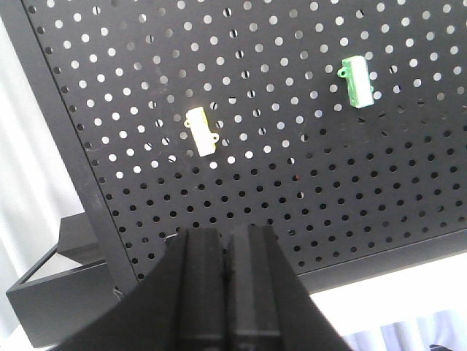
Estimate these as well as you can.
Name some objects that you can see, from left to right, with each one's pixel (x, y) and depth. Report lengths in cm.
yellow plastic clip: [205, 140]; 27.6 cm
black perforated board: [340, 127]; 28.9 cm
green plastic clip: [354, 69]; 26.4 cm

